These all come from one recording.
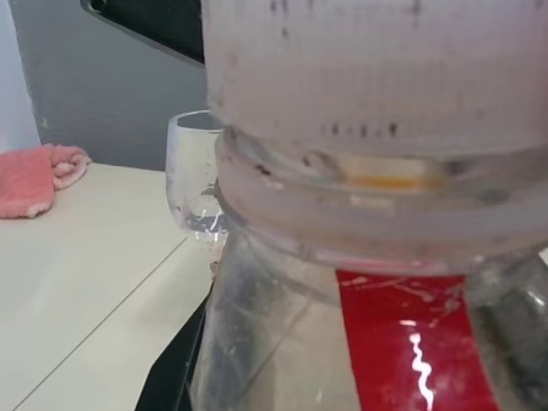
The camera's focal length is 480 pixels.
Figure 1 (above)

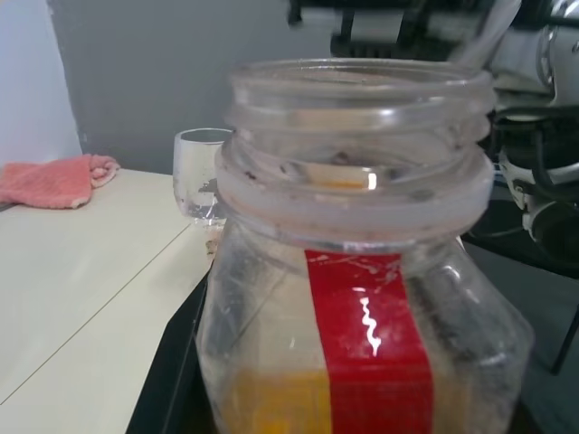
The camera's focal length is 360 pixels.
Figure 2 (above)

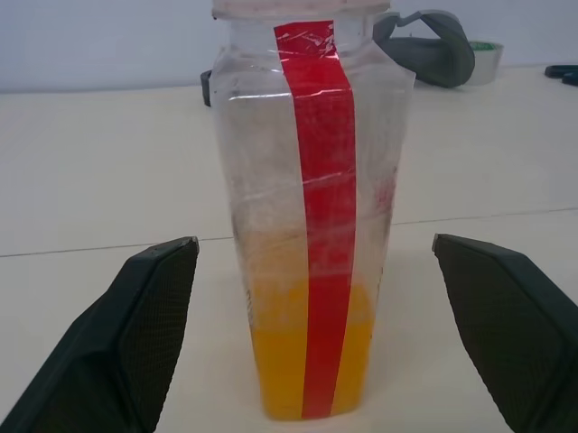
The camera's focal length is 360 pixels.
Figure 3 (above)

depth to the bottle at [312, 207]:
8.7 centimeters.
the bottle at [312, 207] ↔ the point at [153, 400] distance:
5.3 centimeters.
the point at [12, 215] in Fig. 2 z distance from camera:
53.1 centimeters.
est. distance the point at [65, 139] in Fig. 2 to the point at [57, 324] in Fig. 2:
56.3 centimeters.
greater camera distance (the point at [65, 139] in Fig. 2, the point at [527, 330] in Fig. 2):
The point at [65, 139] in Fig. 2.
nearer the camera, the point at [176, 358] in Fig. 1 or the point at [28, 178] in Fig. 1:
The point at [176, 358] in Fig. 1.
